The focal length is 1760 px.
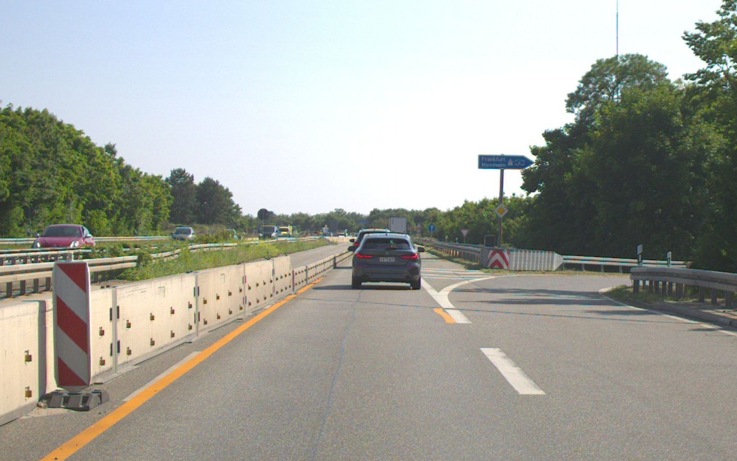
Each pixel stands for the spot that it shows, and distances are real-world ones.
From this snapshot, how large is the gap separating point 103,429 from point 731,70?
39828mm

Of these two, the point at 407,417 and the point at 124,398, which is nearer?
the point at 407,417

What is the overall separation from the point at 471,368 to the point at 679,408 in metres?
4.23

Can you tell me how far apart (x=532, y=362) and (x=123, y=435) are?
774cm

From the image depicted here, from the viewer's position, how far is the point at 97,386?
47.5 ft

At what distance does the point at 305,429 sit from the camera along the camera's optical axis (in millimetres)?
13053

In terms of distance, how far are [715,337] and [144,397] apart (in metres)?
11.4

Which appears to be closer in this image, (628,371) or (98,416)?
(98,416)

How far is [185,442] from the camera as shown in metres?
12.3

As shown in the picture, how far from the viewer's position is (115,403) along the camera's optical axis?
14475mm

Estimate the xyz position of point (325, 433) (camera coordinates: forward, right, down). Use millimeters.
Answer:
(12742, -307, 1460)

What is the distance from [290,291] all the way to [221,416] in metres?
21.6

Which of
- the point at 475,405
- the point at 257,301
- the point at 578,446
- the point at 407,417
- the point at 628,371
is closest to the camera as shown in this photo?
the point at 578,446

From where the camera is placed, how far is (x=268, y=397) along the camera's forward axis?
15330 millimetres

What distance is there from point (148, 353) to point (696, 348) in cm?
760

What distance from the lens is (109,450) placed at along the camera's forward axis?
1177 centimetres

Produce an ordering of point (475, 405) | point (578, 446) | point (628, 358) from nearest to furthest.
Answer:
point (578, 446) → point (475, 405) → point (628, 358)

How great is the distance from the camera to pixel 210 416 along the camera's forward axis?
13998 millimetres

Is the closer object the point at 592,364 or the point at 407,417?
the point at 407,417

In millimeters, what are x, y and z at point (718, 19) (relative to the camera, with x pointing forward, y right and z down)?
(52275, 10408, -6250)

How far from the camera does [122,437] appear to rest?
12.6m

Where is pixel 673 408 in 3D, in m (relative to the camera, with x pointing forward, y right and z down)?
(14.67, 2.55, 1.48)

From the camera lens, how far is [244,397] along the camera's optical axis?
15.5 meters
